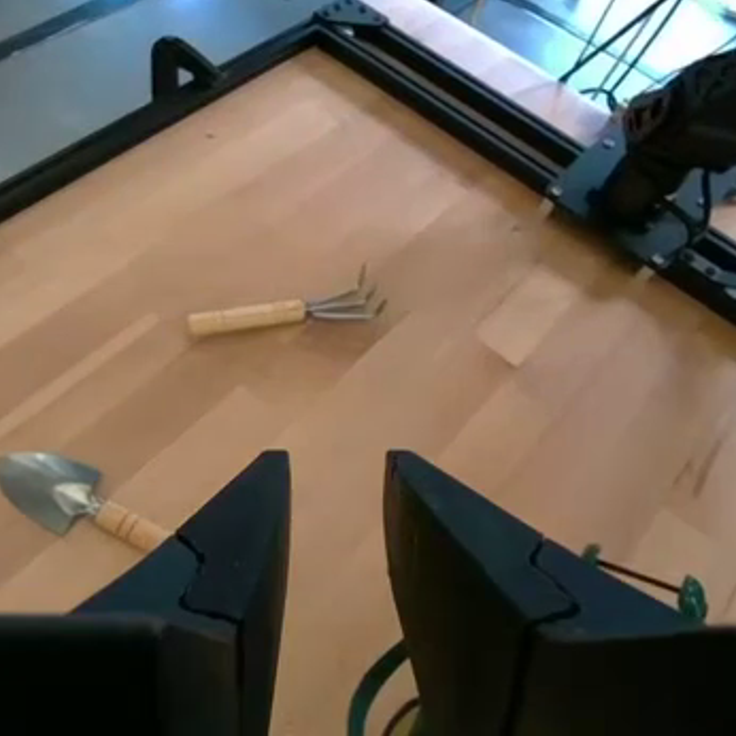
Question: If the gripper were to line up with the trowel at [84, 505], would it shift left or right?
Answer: left

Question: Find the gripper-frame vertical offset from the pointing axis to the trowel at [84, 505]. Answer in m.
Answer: 0.186 m down

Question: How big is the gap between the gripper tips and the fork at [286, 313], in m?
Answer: 0.434 m

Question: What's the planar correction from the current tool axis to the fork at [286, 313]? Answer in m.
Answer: 0.001 m right, 0.095 m down

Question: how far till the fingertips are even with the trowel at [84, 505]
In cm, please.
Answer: 29.2 cm

